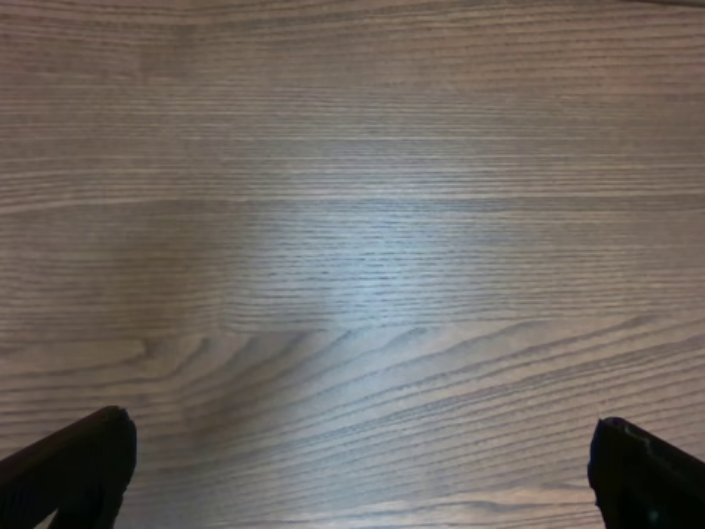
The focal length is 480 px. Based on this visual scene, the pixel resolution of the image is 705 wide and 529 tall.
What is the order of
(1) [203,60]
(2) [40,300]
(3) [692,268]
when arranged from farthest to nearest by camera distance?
(3) [692,268] > (1) [203,60] > (2) [40,300]

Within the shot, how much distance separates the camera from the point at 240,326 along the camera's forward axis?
0.316 metres

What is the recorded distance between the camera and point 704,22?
391 millimetres

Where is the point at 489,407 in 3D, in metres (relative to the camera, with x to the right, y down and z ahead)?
(0.099, 0.103, 0.340)

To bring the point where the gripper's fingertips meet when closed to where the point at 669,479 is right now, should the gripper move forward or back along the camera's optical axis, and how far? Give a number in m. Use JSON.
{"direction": "back", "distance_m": 0.025}

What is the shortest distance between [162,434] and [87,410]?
0.047 metres

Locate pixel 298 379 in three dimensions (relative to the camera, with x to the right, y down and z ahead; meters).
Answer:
(-0.035, 0.077, 0.320)

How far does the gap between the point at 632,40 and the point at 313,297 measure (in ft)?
1.083

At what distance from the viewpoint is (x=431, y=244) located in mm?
341

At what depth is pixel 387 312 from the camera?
1.091 ft

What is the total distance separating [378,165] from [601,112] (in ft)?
0.617

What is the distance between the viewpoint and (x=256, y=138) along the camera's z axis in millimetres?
325

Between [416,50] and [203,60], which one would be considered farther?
[416,50]

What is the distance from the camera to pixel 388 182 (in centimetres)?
33.8

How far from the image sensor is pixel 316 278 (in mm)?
326

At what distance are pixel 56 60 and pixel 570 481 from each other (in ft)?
1.502

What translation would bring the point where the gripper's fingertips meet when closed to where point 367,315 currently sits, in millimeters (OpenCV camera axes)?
(9, 1, 235)

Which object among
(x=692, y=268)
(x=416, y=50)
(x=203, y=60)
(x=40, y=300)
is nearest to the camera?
(x=40, y=300)

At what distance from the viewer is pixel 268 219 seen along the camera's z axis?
1.060 ft

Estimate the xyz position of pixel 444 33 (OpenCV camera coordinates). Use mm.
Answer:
(69, -172, 352)

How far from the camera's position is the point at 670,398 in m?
0.364

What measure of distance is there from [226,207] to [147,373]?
0.118 metres

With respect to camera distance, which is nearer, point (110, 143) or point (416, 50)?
point (110, 143)

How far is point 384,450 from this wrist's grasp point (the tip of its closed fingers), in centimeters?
25.0

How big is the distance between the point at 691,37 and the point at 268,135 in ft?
1.185

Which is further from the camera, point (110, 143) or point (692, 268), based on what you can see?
point (692, 268)

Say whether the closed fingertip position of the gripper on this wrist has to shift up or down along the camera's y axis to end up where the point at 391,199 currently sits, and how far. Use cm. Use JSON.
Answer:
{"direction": "up", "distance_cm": 8.0}
